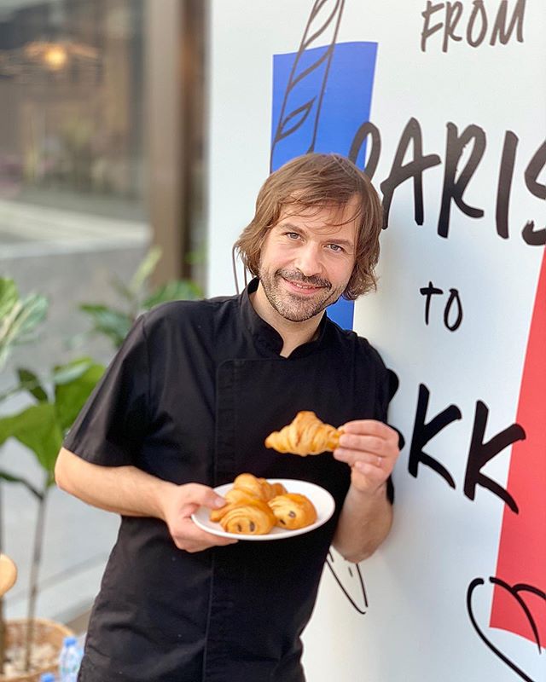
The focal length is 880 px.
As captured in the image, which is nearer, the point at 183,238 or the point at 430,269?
the point at 430,269

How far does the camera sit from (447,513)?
3.88ft

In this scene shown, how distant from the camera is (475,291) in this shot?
1.10 meters

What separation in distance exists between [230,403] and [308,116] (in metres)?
0.43

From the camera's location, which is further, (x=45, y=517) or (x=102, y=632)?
(x=45, y=517)

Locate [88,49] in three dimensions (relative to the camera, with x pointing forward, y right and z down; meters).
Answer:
(3.80, -0.79, -1.25)

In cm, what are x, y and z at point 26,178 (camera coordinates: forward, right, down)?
(438, -122, -80)

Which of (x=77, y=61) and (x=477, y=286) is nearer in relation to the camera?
(x=477, y=286)

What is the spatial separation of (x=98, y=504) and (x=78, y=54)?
256cm

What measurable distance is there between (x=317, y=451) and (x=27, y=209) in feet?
12.1

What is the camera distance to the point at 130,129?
4.57 m

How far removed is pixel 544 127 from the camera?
1013mm

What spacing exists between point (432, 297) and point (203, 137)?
341cm

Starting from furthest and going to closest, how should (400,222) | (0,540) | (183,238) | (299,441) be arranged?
(183,238) > (0,540) > (400,222) > (299,441)

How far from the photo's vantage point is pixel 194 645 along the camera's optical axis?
3.62 feet

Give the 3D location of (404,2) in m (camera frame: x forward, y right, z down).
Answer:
(1.14, 0.17, -0.44)

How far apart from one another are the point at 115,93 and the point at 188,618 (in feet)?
12.2

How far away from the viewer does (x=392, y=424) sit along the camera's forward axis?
1.24 m

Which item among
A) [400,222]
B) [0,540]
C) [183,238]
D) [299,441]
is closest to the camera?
[299,441]

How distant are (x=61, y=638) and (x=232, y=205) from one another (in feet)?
4.95

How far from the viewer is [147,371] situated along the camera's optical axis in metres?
1.08

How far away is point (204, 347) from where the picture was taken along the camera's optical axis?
1079 mm

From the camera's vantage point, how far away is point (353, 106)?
1.19 metres
